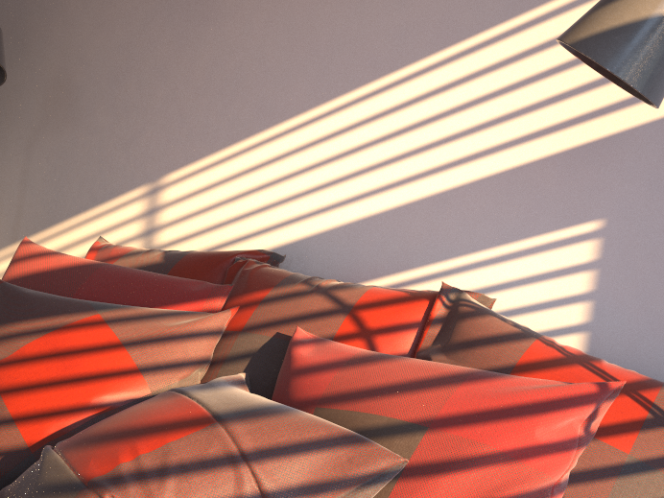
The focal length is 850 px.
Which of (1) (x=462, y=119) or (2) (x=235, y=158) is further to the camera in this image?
(2) (x=235, y=158)

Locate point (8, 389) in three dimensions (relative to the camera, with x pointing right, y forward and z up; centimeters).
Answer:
(-71, 184, -31)

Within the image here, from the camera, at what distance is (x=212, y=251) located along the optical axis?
2.44 m

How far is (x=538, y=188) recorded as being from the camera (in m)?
2.00

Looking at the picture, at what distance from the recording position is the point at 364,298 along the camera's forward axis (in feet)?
6.53

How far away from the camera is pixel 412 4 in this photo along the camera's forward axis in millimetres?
2247

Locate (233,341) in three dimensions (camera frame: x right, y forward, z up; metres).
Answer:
(-0.24, 2.04, -0.22)

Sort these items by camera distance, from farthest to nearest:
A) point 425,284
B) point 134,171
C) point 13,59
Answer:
point 13,59 > point 134,171 > point 425,284

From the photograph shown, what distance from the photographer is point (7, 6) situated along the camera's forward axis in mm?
3552

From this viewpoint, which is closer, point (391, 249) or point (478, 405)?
point (478, 405)

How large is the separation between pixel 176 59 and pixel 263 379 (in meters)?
1.37

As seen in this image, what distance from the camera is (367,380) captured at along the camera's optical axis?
1.60 m

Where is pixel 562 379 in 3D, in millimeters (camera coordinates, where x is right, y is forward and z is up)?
(441, 1629, -249)

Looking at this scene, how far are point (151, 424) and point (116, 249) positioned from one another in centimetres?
131

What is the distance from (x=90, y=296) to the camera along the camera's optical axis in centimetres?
220

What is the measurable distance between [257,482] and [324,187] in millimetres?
1215

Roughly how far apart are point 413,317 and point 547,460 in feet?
2.00

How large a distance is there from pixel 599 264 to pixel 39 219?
227 centimetres

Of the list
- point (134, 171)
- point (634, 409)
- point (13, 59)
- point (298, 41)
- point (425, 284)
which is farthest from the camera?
point (13, 59)

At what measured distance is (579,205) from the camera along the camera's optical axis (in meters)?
1.94

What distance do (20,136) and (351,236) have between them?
5.83ft

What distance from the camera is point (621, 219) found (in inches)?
73.8

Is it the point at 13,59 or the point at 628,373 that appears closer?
the point at 628,373
